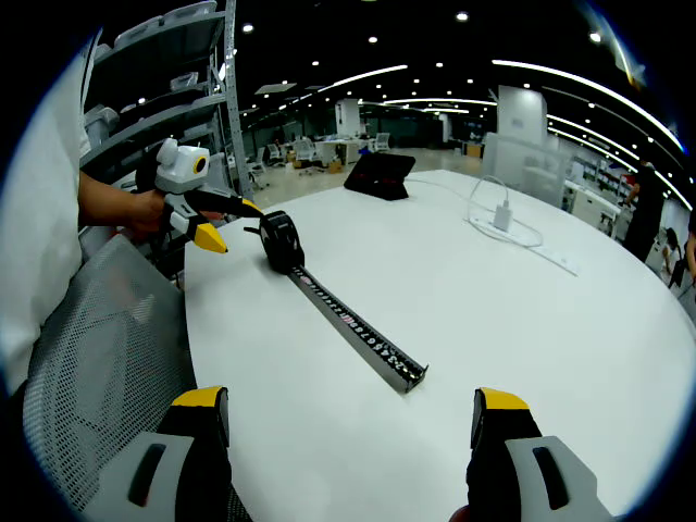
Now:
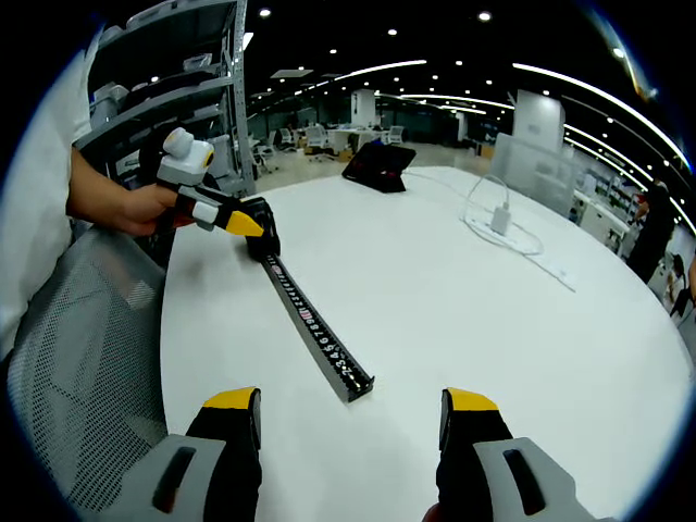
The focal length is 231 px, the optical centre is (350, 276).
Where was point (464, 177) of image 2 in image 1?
[463, 180]
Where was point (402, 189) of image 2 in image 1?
[405, 196]
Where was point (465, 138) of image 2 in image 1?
[451, 139]
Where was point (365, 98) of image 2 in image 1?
[349, 107]
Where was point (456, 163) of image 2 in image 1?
[444, 165]
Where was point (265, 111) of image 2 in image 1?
[251, 128]
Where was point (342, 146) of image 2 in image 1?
[330, 157]
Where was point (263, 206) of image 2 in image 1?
[285, 219]
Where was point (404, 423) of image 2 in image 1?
[456, 404]
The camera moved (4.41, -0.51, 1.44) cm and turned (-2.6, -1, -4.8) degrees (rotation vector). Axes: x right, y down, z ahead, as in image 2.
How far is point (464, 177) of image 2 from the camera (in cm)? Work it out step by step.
Same point in image 1: (463, 180)
Lens distortion: too large to triangulate
Depth ≈ 76.6 cm
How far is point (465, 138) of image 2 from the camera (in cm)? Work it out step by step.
Same point in image 1: (451, 139)
Lens distortion: too large to triangulate
Depth ≈ 459.8 cm
